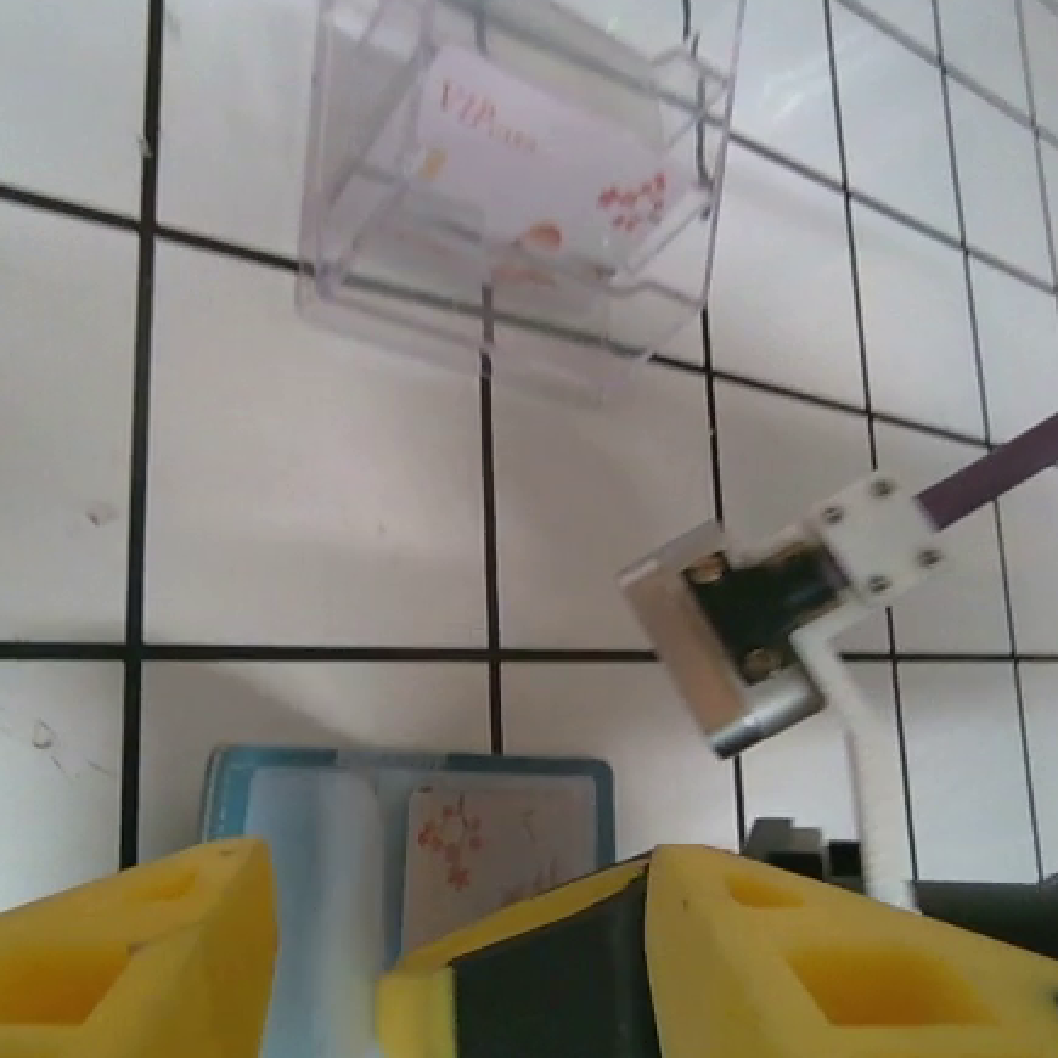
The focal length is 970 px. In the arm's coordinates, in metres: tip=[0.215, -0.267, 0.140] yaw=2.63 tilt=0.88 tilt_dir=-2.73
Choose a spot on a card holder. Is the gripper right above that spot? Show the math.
Card holder: at (295, 835)
Spot straight below the gripper: (74, 804)
Error right in the image ≈ 0.047 m
Error up in the image ≈ -0.008 m
Image right, in the arm's axes = (cos(yaw), sin(yaw)) = (cos(2.63), sin(2.63)) = (-0.872, 0.490)
Image up, in the arm's axes = (-sin(yaw), cos(yaw)) = (-0.490, -0.872)
Move = error right · image right + error up · image up = 0.047 · (-0.872, 0.490) + (-0.008) · (-0.490, -0.872) = (-0.037, 0.030) m
Goal = tip + move = (0.215, -0.267) + (-0.037, 0.030) = (0.178, -0.237) m
Distance to move = √((-0.037)² + 0.030²) = 0.048 m
Lined up (within 0.02 m)? 0.048 ≥ 0.02, so no
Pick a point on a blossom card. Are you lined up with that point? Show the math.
Blossom card: at (490, 854)
Spot straight below the gripper: (74, 804)
Error right in the image ≈ 0.101 m
Error up in the image ≈ -0.016 m
Image right, in the arm's axes = (cos(yaw), sin(yaw)) = (cos(2.63), sin(2.63)) = (-0.872, 0.490)
Image up, in the arm's axes = (-sin(yaw), cos(yaw)) = (-0.490, -0.872)
Move = error right · image right + error up · image up = 0.101 · (-0.872, 0.490) + (-0.016) · (-0.490, -0.872) = (-0.080, 0.063) m
Goal = tip + move = (0.215, -0.267) + (-0.080, 0.063) = (0.135, -0.204) m
Distance to move = √((-0.080)² + 0.063²) = 0.102 m
Lined up (within 0.02 m)? 0.102 ≥ 0.02, so no
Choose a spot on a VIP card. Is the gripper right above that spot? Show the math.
VIP card: at (524, 171)
Spot straight below the gripper: (74, 804)
Error right in the image ≈ 0.088 m
Error up in the image ≈ 0.157 m
Image right, in the arm's axes = (cos(yaw), sin(yaw)) = (cos(2.63), sin(2.63)) = (-0.872, 0.490)
Image up, in the arm's axes = (-sin(yaw), cos(yaw)) = (-0.490, -0.872)
Move = error right · image right + error up · image up = 0.088 · (-0.872, 0.490) + 0.157 · (-0.490, -0.872) = (-0.154, -0.094) m
Goal = tip + move = (0.215, -0.267) + (-0.154, -0.094) = (0.061, -0.361) m
Distance to move = √((-0.154)² + (-0.094)²) = 0.180 m
Lined up (within 0.02 m)? 0.180 ≥ 0.02, so no
